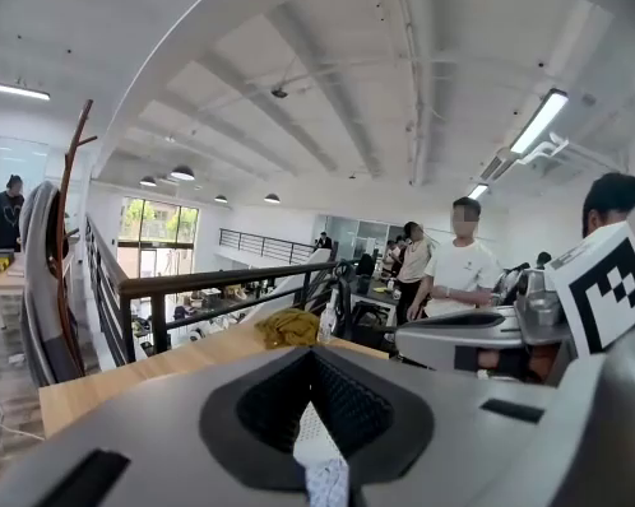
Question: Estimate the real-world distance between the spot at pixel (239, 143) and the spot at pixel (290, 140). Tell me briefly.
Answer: My estimate is 1.32m.

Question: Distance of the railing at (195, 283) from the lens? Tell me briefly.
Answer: Approximately 0.82m.

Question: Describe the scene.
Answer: This is a bright, open workspace with white ceilings, seen from an upper level that overlooks a lower floor. Several people are around, some of them standing near tables on the right. In the foreground is a grey device with a dark textured opening, in front of a wooden surface.

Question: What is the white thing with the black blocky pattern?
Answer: A fiducial marker cube.

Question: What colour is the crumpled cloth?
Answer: The crumpled cloth is mustard yellow.

